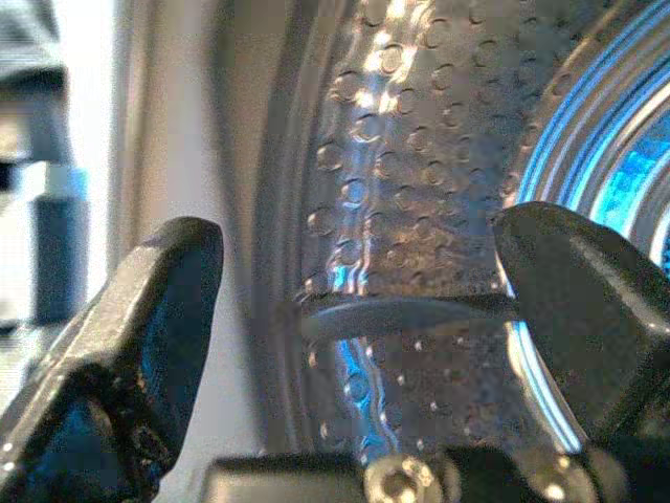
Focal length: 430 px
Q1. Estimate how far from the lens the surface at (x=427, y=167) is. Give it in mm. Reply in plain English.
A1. From the viewpoint of this photo, the surface at (x=427, y=167) is 401 mm away.

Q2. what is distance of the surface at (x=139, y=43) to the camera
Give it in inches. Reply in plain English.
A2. Looking through the camera, the surface at (x=139, y=43) is about 7.8 in away.

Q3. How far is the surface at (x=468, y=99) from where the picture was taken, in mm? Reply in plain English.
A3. In this image, the depth of the surface at (x=468, y=99) is roughly 403 mm.

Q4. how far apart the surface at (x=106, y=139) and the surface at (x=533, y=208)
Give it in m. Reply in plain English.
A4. A string stretched from the surface at (x=106, y=139) to the surface at (x=533, y=208) would measure 0.196 m.

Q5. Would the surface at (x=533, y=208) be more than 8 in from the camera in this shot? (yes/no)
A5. no

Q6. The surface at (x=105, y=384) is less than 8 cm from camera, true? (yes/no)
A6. yes

